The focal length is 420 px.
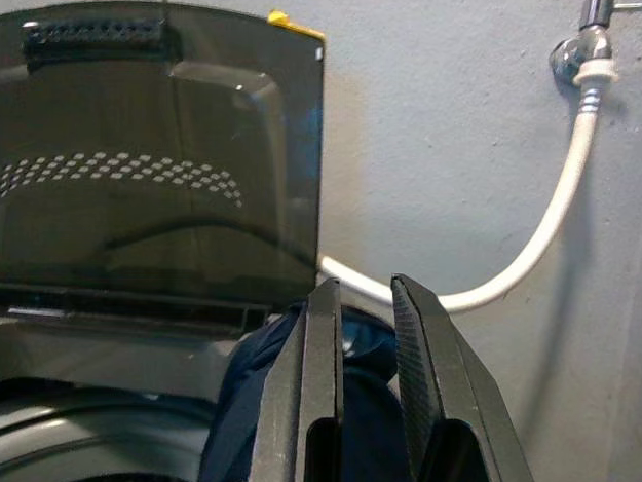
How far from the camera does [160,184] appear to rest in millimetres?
414

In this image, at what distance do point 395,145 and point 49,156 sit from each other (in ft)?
1.26

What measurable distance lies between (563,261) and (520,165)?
0.417 ft

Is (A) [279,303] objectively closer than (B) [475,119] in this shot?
Yes

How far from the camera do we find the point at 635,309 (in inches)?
19.23

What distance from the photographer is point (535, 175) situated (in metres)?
0.49

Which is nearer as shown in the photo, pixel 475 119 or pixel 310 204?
pixel 310 204

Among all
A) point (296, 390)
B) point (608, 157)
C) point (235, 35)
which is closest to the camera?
point (296, 390)

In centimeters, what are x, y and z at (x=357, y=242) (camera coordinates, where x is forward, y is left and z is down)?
(54.6, -4.8, 0.1)

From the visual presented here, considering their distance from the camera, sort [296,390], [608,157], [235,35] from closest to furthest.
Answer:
1. [296,390]
2. [235,35]
3. [608,157]

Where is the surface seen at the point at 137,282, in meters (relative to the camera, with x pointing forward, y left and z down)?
(0.443, 0.196, 0.043)

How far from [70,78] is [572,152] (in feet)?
1.57

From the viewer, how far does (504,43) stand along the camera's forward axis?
46.8 cm

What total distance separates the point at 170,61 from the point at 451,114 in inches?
12.46

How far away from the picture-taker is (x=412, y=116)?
19.76 inches

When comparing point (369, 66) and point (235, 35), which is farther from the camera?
point (369, 66)

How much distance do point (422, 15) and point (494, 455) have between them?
51.7 cm

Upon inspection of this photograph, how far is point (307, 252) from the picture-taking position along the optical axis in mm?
391

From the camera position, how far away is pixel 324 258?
1.293ft

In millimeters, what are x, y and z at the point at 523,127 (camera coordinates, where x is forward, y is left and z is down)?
(481, -236, -132)

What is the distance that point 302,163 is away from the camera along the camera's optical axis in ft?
1.24

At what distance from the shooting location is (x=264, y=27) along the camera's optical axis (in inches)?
14.13
